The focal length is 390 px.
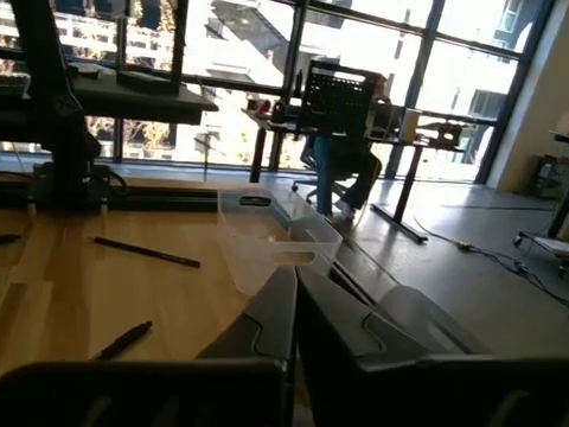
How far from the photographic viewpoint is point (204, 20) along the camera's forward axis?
3224 mm

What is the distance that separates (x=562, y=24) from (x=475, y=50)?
98.4 centimetres

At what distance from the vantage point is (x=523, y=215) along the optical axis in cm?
442.7

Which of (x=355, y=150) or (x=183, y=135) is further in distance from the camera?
(x=183, y=135)

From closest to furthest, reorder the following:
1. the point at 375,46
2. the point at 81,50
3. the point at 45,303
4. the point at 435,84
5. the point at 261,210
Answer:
the point at 45,303 → the point at 261,210 → the point at 81,50 → the point at 375,46 → the point at 435,84

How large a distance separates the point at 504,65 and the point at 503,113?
588mm

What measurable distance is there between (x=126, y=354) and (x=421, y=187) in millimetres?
4723

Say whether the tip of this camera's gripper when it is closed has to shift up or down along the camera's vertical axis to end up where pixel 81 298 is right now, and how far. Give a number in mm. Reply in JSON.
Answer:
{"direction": "down", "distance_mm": 76}

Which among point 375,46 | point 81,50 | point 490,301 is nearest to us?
point 490,301

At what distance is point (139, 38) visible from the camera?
3021mm

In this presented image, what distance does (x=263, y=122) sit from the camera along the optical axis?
8.330ft

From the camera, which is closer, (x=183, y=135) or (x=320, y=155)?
(x=320, y=155)

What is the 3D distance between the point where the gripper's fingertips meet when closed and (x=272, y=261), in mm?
374

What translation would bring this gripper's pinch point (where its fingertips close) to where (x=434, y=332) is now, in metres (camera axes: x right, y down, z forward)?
(0.145, 0.101, 0.281)

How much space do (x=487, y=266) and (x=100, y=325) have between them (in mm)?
3102

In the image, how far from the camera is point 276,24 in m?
3.441

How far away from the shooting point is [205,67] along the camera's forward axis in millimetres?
3353

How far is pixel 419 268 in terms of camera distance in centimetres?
269.4

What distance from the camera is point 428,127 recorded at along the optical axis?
292.8 cm

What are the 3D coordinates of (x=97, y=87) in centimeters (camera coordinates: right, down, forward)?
(-50.7, -34.2, 100.8)

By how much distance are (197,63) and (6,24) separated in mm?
1428

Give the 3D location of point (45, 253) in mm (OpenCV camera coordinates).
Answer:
(-312, 52, 481)

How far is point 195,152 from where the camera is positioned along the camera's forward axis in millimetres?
3509

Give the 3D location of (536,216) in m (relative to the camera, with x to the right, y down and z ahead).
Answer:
(2.837, 0.035, 4.475)

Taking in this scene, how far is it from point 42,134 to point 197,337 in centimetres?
41.3

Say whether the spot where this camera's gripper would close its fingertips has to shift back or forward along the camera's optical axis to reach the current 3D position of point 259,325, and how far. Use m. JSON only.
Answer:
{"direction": "back", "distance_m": 0.041}

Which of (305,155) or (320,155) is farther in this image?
(305,155)
